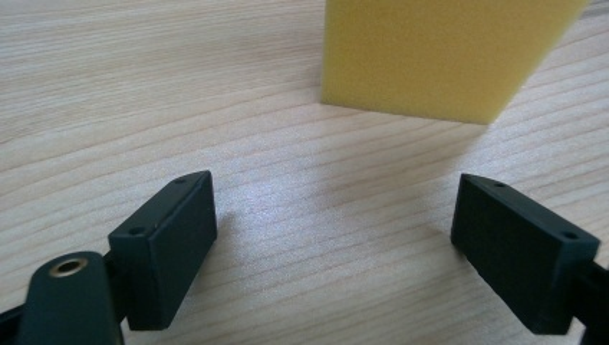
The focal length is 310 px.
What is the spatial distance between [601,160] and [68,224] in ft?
0.643

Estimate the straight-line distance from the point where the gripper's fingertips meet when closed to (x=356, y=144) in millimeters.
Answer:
23

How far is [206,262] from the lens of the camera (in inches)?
3.96

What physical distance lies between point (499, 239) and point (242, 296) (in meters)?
0.073

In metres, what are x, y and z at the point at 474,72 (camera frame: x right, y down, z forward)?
(0.057, -0.034, 0.104)

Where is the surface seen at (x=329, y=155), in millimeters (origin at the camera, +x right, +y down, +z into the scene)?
(9, -6, 119)

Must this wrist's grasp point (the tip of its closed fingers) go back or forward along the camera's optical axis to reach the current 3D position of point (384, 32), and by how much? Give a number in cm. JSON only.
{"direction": "back", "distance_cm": 1.7}

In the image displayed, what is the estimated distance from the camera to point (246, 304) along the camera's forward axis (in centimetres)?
9.5

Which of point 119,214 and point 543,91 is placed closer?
point 119,214

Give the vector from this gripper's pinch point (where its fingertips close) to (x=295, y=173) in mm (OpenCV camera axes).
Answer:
(-13, -7, 2)

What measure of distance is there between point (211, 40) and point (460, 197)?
0.128 m

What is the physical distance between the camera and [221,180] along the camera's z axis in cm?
11.4

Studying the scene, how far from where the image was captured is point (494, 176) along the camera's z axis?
0.379ft

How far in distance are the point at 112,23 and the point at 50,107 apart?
2.12 inches

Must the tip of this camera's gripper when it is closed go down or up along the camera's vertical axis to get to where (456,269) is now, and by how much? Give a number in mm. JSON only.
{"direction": "down", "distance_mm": 24}

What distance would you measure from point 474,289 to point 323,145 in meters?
0.070

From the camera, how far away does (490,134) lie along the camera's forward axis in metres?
0.124

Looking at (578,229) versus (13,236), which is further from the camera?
(13,236)

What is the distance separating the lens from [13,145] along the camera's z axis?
0.120 meters

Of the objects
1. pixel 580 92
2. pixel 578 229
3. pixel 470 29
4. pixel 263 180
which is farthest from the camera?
pixel 580 92

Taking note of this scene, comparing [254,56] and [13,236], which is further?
[254,56]

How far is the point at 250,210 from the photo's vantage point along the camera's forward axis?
0.109 m

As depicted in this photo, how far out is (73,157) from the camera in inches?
4.64

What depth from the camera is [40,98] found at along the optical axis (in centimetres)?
13.1

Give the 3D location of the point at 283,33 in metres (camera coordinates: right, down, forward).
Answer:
(-0.010, -0.067, 0.151)

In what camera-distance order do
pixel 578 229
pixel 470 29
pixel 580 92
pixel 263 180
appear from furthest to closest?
pixel 580 92 > pixel 263 180 > pixel 470 29 > pixel 578 229
